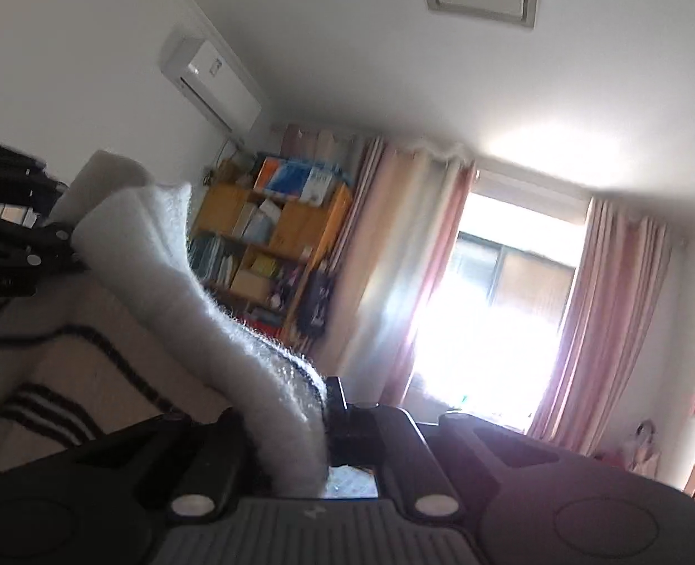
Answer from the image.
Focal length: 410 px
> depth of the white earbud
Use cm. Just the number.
can't see any white earbud
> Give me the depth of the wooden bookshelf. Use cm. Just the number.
279
